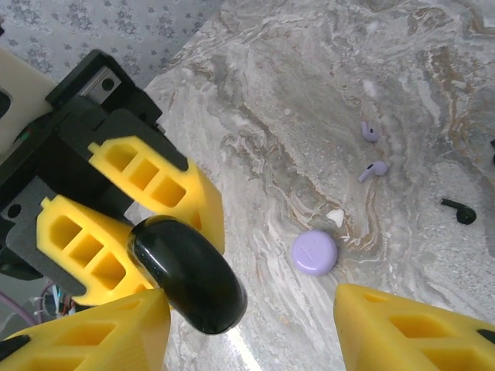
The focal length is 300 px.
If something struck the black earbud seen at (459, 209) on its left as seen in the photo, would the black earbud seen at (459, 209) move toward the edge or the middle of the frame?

the edge

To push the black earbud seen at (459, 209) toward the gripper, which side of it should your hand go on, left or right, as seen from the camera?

right

